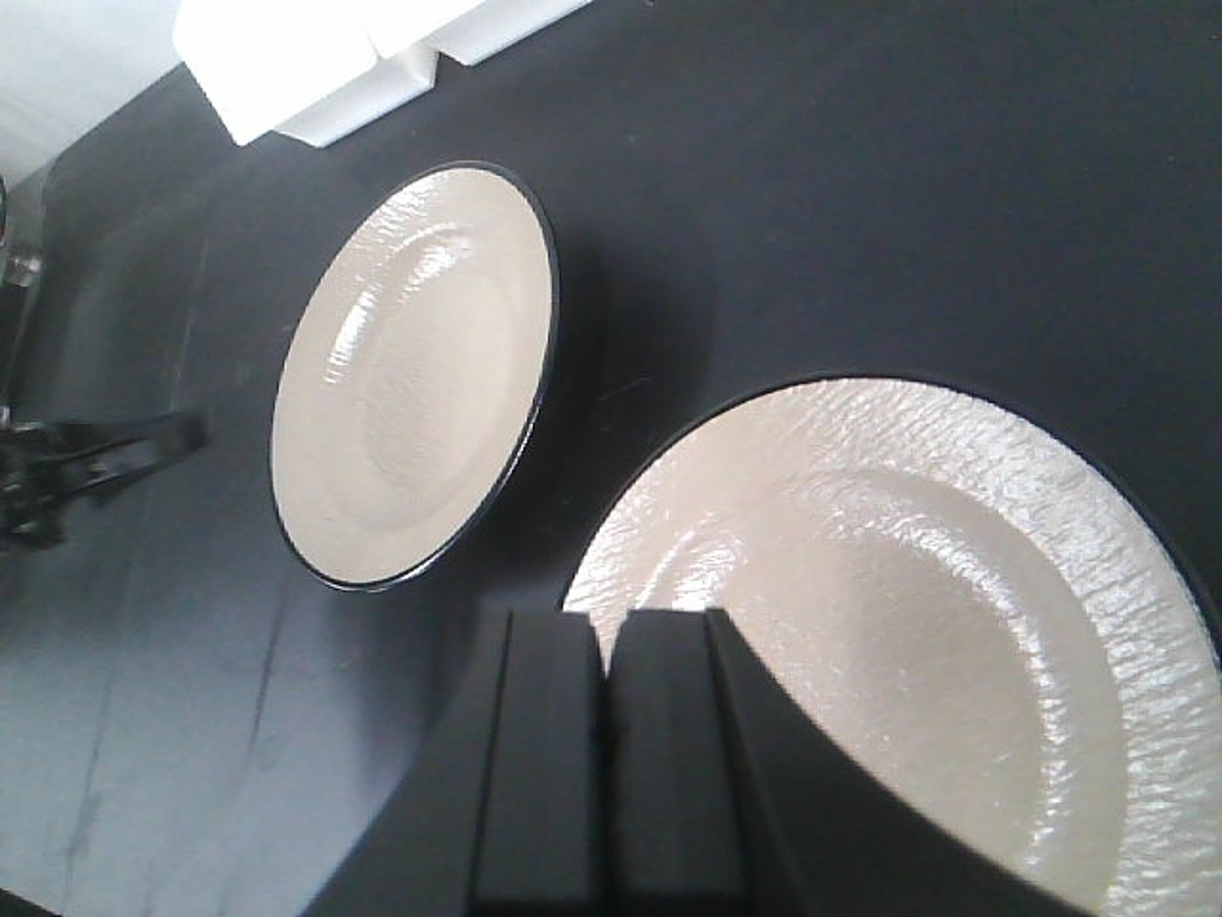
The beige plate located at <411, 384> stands 6.5 centimetres high.
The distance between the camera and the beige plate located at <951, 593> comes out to 27.4 centimetres.
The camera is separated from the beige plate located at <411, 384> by 46.0 centimetres.
